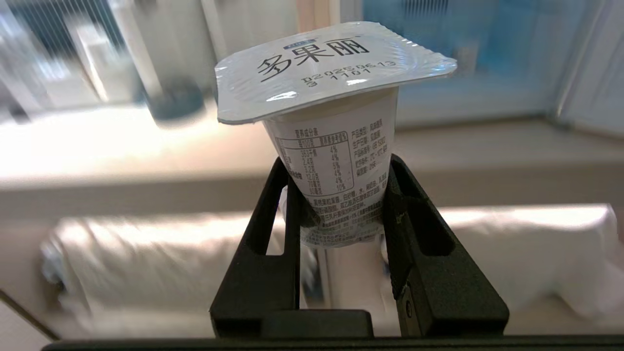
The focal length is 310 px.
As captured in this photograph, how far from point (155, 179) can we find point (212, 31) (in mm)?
383

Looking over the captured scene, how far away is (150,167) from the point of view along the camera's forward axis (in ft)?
1.79

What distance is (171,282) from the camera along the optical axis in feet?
2.80

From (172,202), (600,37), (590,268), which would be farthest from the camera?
(590,268)

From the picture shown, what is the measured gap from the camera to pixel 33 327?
0.87 m

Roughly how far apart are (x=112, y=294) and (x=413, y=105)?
941mm

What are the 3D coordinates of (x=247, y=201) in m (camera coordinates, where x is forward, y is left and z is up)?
(0.543, 0.111, -0.044)

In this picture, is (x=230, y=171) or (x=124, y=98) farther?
(x=124, y=98)

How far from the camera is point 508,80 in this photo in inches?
21.96

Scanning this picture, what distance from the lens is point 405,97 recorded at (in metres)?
0.54

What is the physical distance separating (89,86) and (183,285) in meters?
0.56

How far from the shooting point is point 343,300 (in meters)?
0.86

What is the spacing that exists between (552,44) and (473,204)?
286 mm

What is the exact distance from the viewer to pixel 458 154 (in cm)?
49.1

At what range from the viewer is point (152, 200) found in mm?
552

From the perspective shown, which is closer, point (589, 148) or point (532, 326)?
point (589, 148)

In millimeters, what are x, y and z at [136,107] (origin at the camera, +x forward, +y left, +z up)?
(766, 430, 167)
